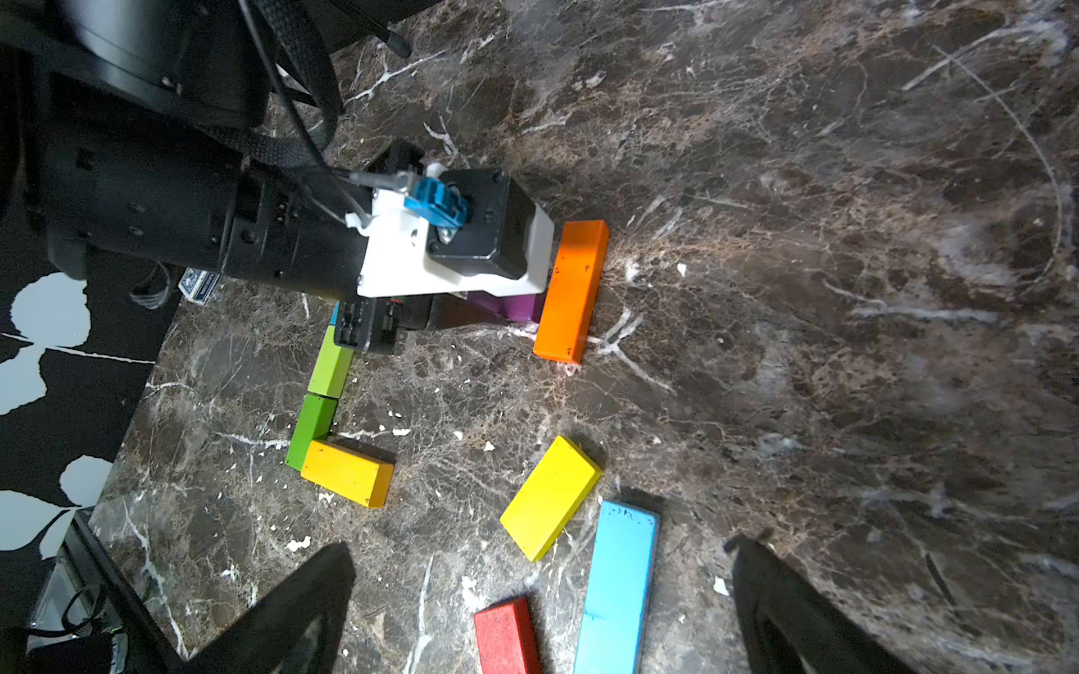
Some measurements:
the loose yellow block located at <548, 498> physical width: 3.2 cm.
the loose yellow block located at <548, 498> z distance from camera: 21.5 cm.
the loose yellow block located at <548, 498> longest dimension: 6.3 cm.
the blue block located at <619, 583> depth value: 18.6 cm.
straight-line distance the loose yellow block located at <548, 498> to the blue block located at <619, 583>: 5.2 cm.
